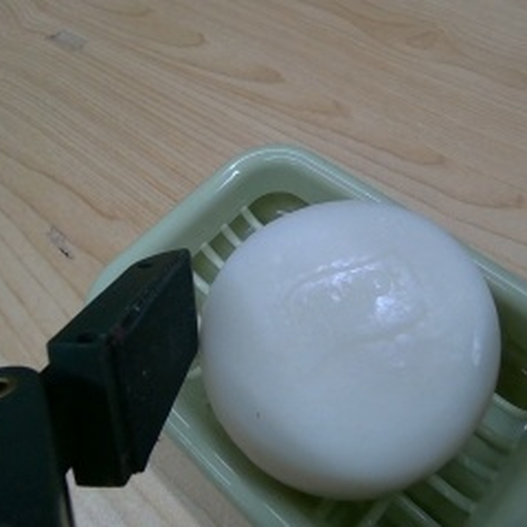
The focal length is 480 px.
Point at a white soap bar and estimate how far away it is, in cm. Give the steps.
Position in the image: (352, 321)
Edge pixels: (203, 350), (499, 350)
Apparent size = 499 - 203 = 296 px
Physical size: about 5.8 cm
Depth = focal length * physical size / apparent size = 480 * 5.8 / 296 = 9.4 cm
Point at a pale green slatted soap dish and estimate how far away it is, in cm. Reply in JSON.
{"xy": [497, 486], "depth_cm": 10.6}
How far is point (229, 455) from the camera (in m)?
0.108
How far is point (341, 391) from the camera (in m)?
0.091
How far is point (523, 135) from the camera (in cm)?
18.8
